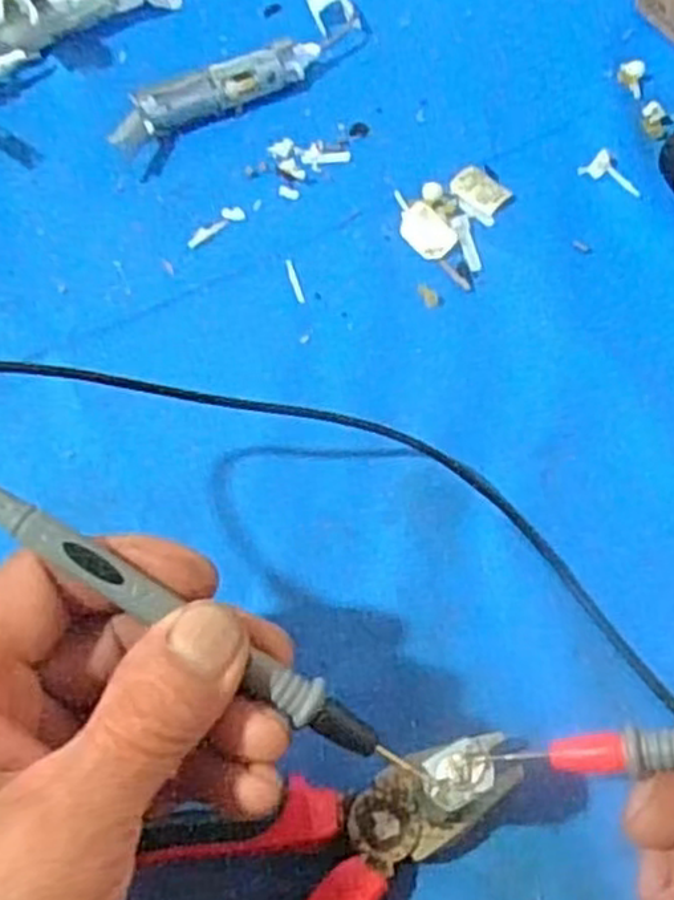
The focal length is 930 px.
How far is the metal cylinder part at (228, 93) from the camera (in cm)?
43.5
